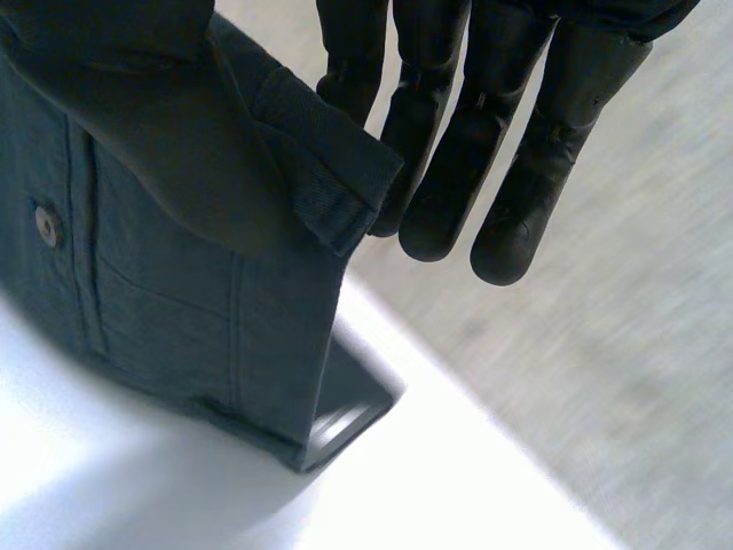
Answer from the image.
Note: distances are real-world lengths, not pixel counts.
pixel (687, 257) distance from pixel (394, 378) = 356 mm
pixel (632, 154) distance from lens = 521 mm
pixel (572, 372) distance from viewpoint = 553 mm
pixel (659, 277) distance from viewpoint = 513 mm
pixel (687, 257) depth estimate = 502 mm
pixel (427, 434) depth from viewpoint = 441 mm
